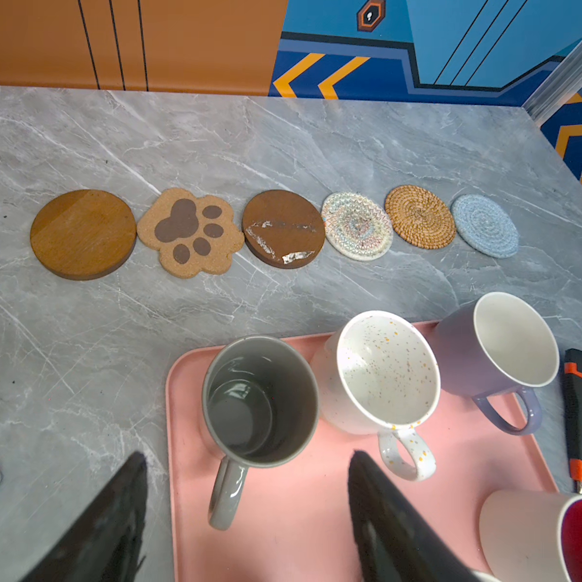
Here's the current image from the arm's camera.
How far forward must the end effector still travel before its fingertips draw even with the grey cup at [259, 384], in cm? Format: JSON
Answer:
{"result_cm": 18.5}
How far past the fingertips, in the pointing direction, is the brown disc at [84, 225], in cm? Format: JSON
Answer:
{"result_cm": 30.0}
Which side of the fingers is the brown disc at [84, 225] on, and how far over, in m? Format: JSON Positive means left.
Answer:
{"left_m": 0.182}
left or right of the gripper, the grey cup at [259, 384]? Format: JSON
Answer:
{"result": "right"}
